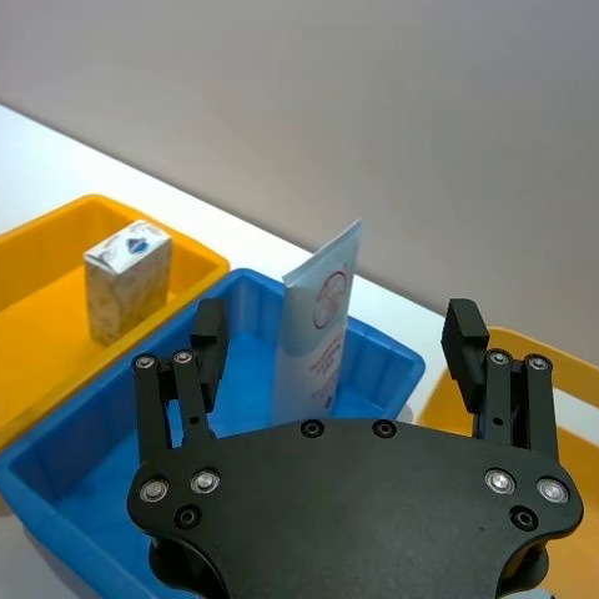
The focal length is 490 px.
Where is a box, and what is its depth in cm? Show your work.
Position in the image: (125, 265)
Endpoints: (86, 284), (167, 279)
Size in the image = √((167 − 86)² + (284 − 279)²) = 81 px
Real size ≈ 6.6 cm
Depth = focal length × real size ÷ size in the image = 490 × 6.6 ÷ 81 = 39.9 cm
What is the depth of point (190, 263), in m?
0.45
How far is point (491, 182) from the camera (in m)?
0.41
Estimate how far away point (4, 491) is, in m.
0.26
